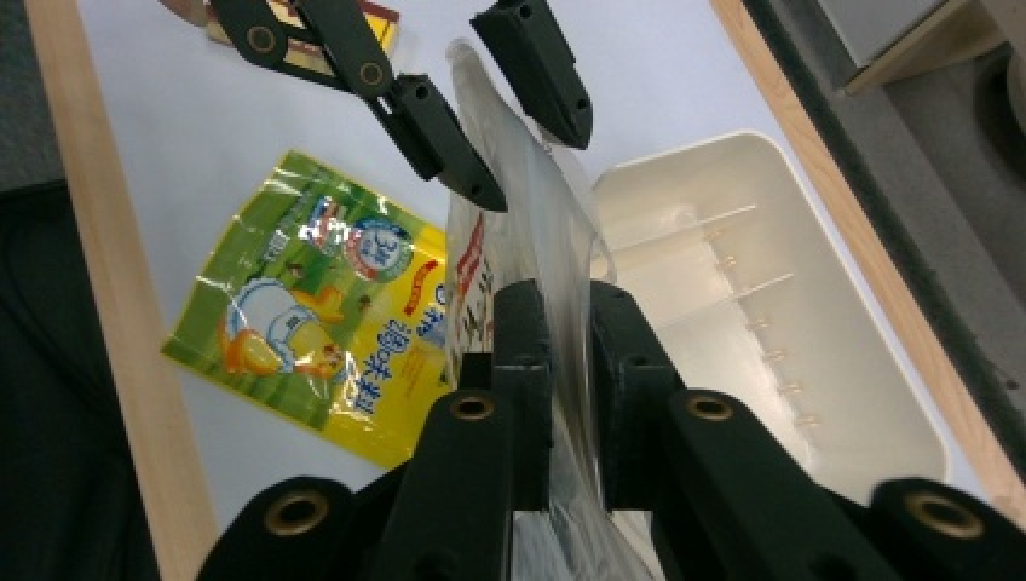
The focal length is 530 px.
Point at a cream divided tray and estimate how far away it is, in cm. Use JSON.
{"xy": [731, 272], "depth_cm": 38.7}
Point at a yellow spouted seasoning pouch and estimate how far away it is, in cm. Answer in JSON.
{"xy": [310, 330], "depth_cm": 30.5}
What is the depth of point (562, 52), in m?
0.122
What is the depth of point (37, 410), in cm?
34.7
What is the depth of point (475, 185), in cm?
13.4
